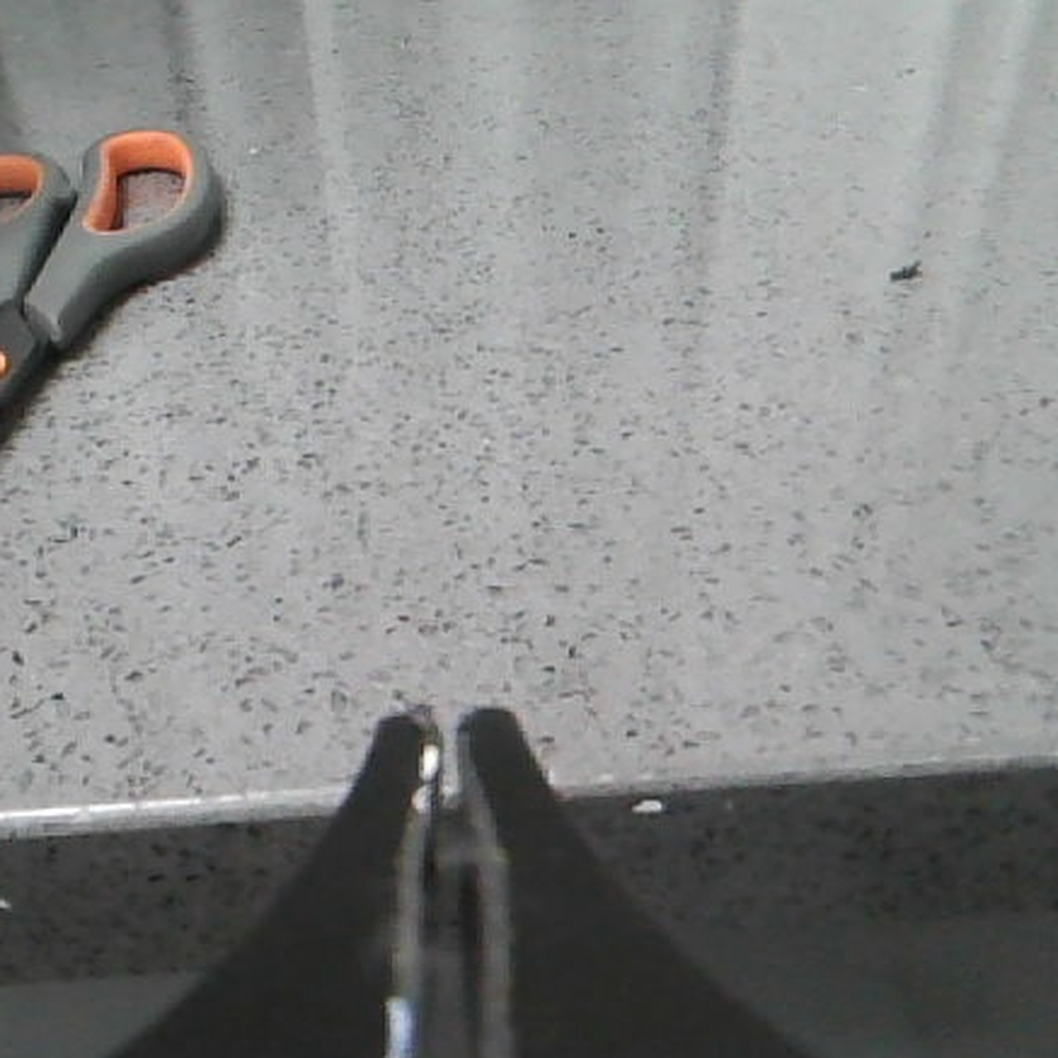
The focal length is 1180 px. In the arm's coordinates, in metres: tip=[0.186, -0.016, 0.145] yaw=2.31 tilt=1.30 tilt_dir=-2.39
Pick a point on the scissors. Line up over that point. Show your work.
Scissors: at (42, 269)
Spot straight below the gripper: (475, 1006)
Offset right in the image ≈ -0.092 m
Offset up in the image ≈ 0.178 m
Image right, in the arm's axes = (cos(yaw), sin(yaw)) = (cos(2.31), sin(2.31)) = (-0.674, 0.739)
Image up, in the arm's axes = (-sin(yaw), cos(yaw)) = (-0.739, -0.674)
Move = offset right × image right + offset up × image up = -0.092 × (-0.674, 0.739) + 0.178 × (-0.739, -0.674) = (-0.070, -0.188) m
New position = tip + move = (0.186, -0.016) + (-0.070, -0.188) = (0.116, -0.204) m
Length of the move = √((-0.070)² + (-0.188)²) = 0.201 m
Lined up already (within 0.02 m)? 0.201 ≥ 0.02, so no
